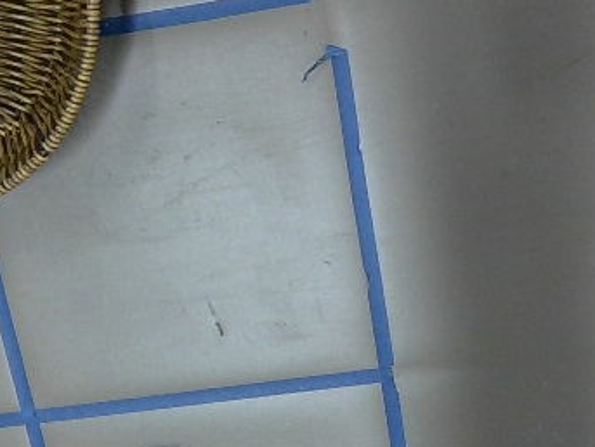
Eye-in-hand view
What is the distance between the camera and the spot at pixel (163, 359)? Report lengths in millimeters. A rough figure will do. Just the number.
514
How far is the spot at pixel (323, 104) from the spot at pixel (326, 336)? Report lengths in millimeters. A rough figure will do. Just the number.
143
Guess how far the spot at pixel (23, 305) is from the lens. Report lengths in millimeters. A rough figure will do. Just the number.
516
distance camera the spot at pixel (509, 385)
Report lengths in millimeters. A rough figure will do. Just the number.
491
